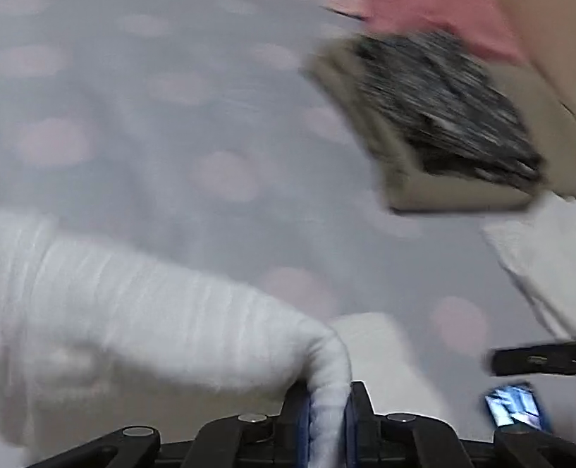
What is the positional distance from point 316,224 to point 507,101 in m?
0.377

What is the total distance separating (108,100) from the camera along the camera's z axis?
52.8 centimetres

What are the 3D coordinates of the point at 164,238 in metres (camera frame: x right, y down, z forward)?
(-0.105, 0.003, 0.443)

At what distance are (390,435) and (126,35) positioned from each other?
0.637 m

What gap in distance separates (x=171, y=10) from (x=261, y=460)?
0.724m

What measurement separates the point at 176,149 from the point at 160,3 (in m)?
0.320

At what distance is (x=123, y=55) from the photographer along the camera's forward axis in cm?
59.0

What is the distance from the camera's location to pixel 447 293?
0.527 meters

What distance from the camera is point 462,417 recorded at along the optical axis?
0.430 meters

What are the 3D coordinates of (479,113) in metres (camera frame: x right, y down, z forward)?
(0.242, -0.158, 0.637)

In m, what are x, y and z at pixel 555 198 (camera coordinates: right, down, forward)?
(0.378, -0.056, 0.680)

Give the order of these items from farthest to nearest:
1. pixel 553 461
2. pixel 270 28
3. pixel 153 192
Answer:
pixel 270 28 → pixel 153 192 → pixel 553 461

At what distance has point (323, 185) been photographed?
56.5cm

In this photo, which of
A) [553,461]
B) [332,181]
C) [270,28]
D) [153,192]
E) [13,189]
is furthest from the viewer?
[270,28]

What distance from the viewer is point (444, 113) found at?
0.606 metres

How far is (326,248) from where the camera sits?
19.93 inches

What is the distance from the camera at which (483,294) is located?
1.798 ft

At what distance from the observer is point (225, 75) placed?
63.3 cm

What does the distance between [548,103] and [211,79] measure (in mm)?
555

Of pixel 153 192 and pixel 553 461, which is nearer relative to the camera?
pixel 553 461

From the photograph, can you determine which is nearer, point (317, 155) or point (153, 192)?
point (153, 192)

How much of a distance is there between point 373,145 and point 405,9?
388 mm

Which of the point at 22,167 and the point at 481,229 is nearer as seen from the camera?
the point at 22,167
